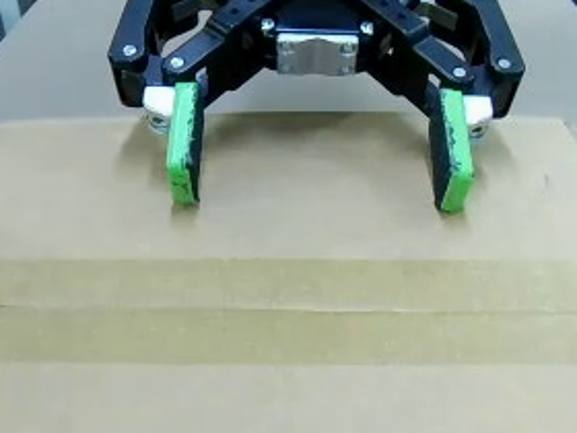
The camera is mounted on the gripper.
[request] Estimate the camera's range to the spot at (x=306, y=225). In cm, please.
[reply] approximately 24.9 cm
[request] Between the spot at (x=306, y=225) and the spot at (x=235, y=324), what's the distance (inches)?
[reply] approximately 2.1 in
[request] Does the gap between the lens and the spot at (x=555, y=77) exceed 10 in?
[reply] yep
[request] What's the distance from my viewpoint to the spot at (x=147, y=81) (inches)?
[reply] approximately 10.8 in
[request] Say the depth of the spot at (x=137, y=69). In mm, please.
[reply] approximately 275 mm
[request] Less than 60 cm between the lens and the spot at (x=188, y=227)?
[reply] yep
